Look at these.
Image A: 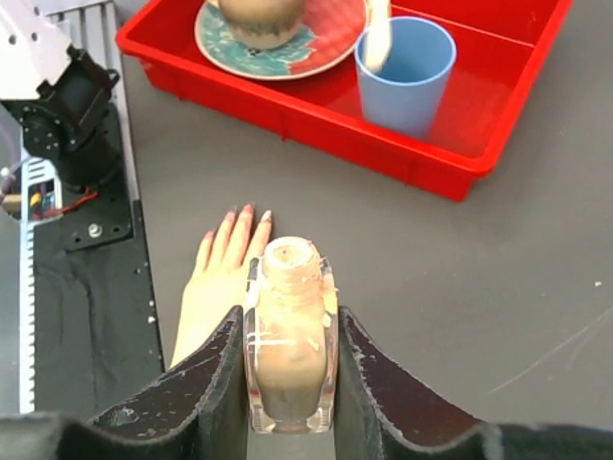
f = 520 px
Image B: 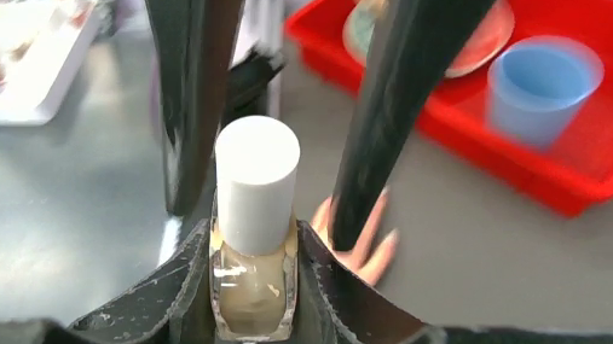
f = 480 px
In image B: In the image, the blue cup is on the right.
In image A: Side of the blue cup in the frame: right.
